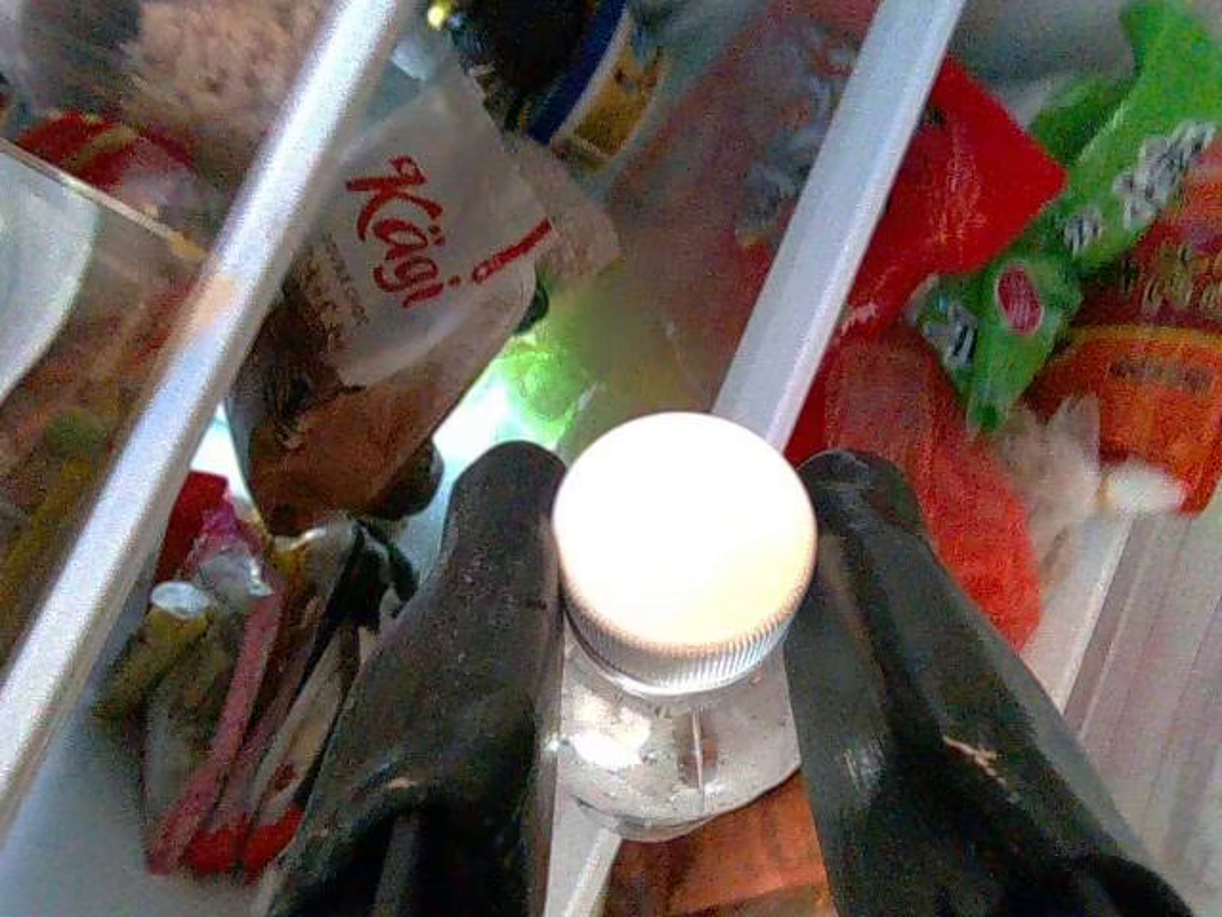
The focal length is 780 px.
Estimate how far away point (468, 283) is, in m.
0.260
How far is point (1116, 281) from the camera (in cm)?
34.7
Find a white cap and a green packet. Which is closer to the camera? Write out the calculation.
White cap: pixel (684, 520), depth ≈ 8.2 cm
Green packet: pixel (995, 323), depth ≈ 32.3 cm
Depths: 8.2 < 32.3
Closer: white cap
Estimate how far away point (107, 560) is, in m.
0.153
